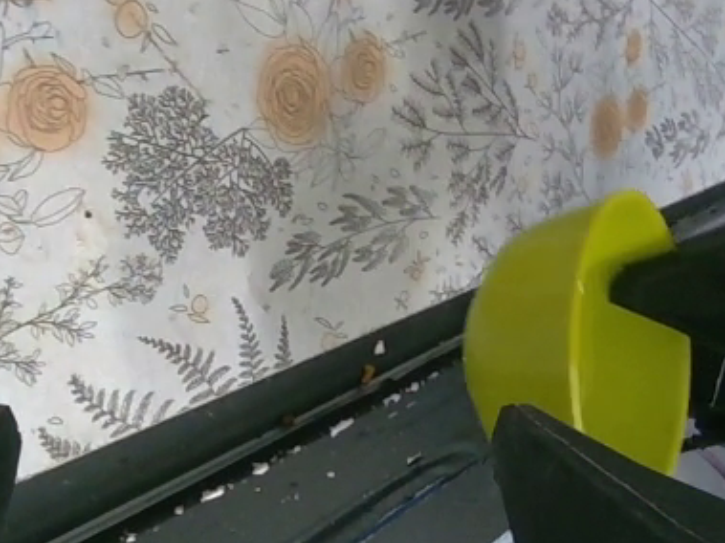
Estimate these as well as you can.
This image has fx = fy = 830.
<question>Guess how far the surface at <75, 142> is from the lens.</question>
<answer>25.5 centimetres</answer>
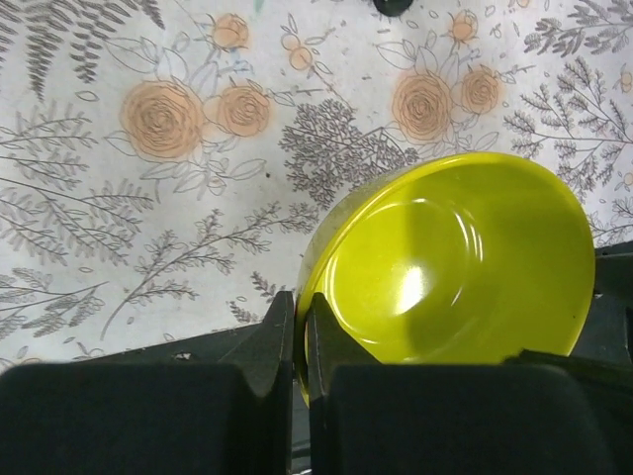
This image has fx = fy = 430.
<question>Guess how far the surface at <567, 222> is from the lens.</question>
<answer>14.9 centimetres</answer>
